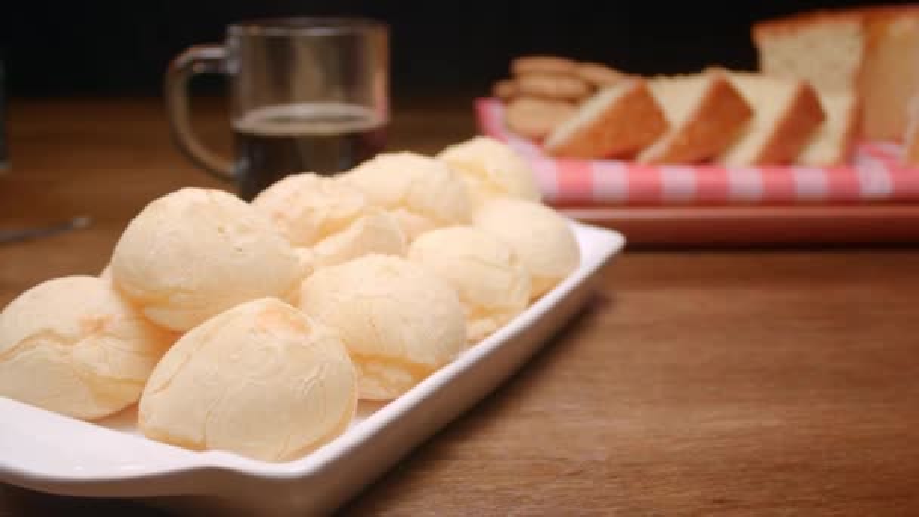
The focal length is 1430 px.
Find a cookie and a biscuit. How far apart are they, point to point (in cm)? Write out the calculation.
Cookie: pixel (553, 86), depth ≈ 89.9 cm
Biscuit: pixel (251, 384), depth ≈ 46.0 cm
Gap in the image plane ≈ 19.5 cm
Depth gap = 89.9 − 46.0 = 43.9 cm
Distance = √(gap in the image plane² + depth gap²) = √(19.5² + 43.9²) = 48.0 cm
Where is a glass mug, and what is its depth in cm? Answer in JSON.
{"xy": [290, 97], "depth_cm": 71.3}
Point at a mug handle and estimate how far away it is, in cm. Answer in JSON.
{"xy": [182, 105], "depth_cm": 74.7}
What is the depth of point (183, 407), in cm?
46.0
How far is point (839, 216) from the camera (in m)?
0.70
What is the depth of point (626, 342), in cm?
59.1
